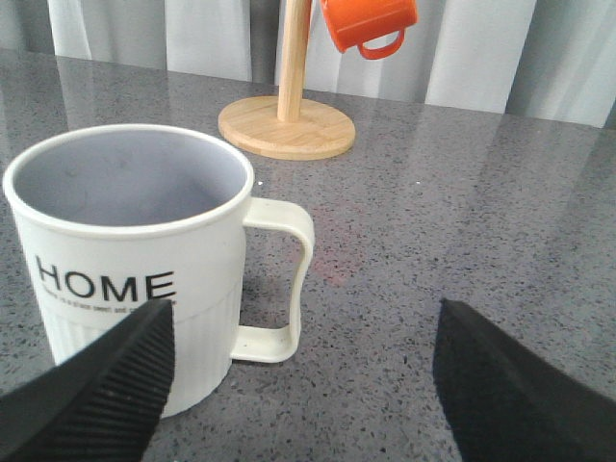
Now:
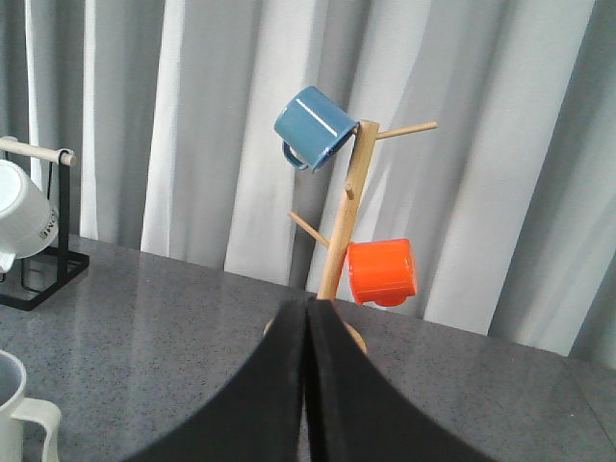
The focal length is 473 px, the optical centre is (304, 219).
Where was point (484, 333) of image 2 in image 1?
[501, 111]
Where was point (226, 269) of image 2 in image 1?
[169, 69]
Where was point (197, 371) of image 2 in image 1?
hidden
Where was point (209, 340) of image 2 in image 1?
hidden
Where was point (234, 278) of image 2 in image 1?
[179, 76]
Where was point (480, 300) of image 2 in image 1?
[497, 65]
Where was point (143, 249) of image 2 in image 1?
[59, 52]
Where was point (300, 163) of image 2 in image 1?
out of view
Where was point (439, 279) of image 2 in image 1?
[443, 44]
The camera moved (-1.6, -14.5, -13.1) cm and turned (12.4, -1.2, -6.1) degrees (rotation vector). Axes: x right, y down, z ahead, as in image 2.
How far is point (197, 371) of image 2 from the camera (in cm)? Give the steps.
In image 1: hidden, so can't triangulate
Estimated depth ≈ 51.5 cm
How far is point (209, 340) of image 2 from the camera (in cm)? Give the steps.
In image 1: hidden, so can't triangulate
Estimated depth ≈ 56.6 cm
